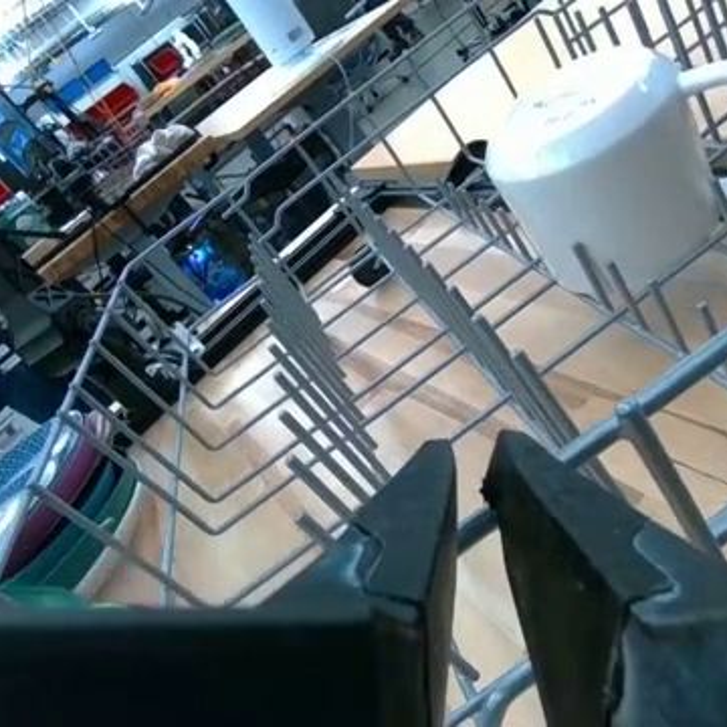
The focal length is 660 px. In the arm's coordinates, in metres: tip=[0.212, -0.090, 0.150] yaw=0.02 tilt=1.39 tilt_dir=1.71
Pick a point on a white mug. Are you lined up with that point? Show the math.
White mug: at (594, 158)
Going straight down, the gripper lands: below the picture
Offset right in the picture ~ 0.053 m
Offset up in the picture ~ 0.215 m
Picture right, in the arm's axes = (cos(yaw), sin(yaw)) = (cos(0.02), sin(0.02)) = (1.000, 0.020)
Picture up, in the arm's axes = (-sin(yaw), cos(yaw)) = (-0.020, 1.000)
Move = offset right * picture right + offset up * picture up = 0.053 * (1.000, 0.020) + 0.215 * (-0.020, 1.000) = (0.049, 0.216) m
New position = tip + move = (0.212, -0.090) + (0.049, 0.216) = (0.261, 0.126) m
Length of the move = sqrt(0.049**2 + 0.216**2) = 0.221 m
Lined up (within 0.02 m)? 0.221 >= 0.02, so no
